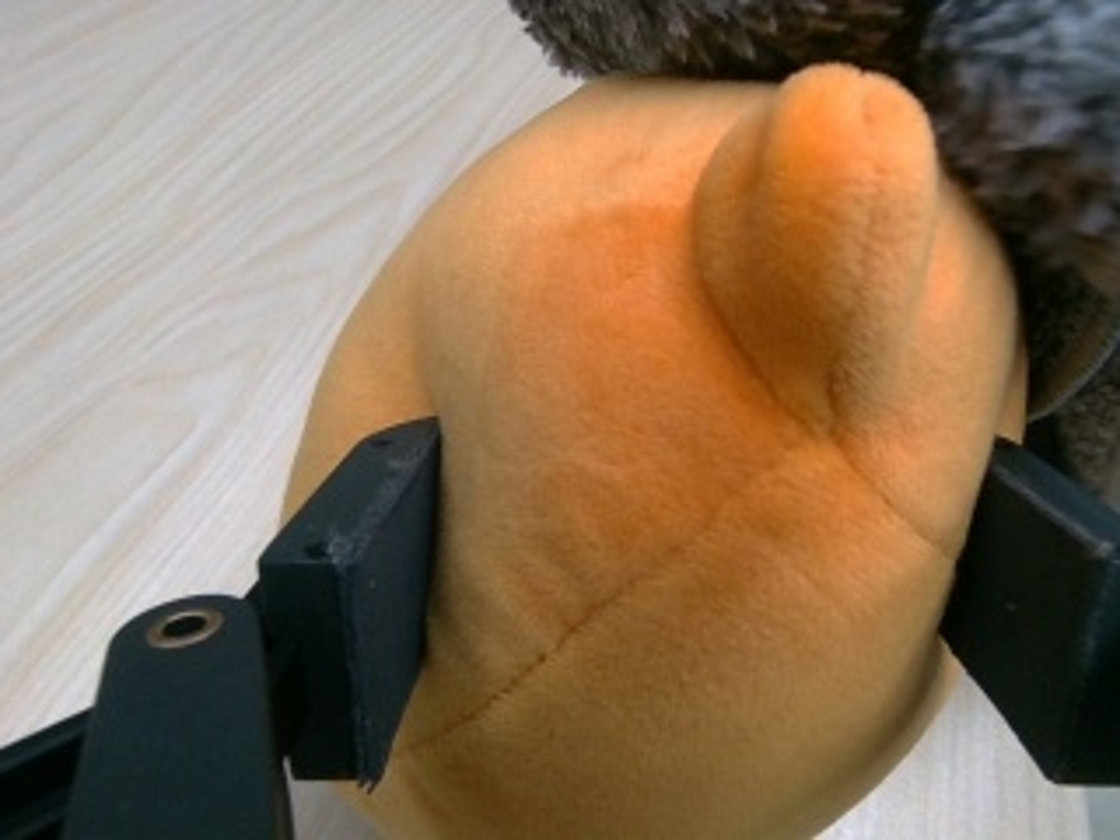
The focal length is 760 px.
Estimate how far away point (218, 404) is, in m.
0.206
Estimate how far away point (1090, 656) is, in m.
0.066
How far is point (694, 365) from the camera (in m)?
0.071
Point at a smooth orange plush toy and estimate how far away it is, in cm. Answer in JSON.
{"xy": [691, 316], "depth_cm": 7.2}
